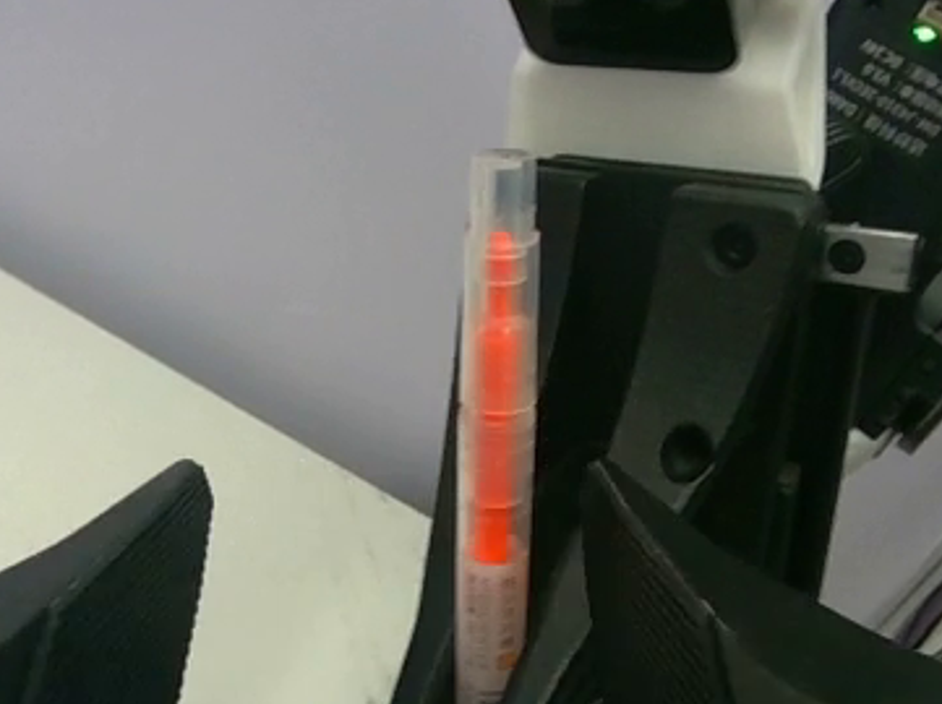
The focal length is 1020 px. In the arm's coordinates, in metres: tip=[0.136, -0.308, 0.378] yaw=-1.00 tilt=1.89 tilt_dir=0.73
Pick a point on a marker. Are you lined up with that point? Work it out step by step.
Marker: pixel (494, 465)
Where the gripper would land if lowered straight down: below the image
Gap right in the image ≈ 0.010 m
Gap up in the image ≈ 0.001 m
Image right, in the arm's axes = (cos(yaw), sin(yaw)) = (cos(-1.00), sin(-1.00)) = (0.540, -0.841)
Image up, in the arm's axes = (-sin(yaw), cos(yaw)) = (0.841, 0.540)
Move = gap right · image right + gap up · image up = 0.010 · (0.540, -0.841) + 0.001 · (0.841, 0.540) = (0.006, -0.008) m
Target = tip + move = (0.136, -0.308) + (0.006, -0.008) = (0.142, -0.316) m
Length of the move = √(0.006² + (-0.008)²) = 0.010 m
Lined up (within 0.02 m)? 0.010 < 0.02, so yes
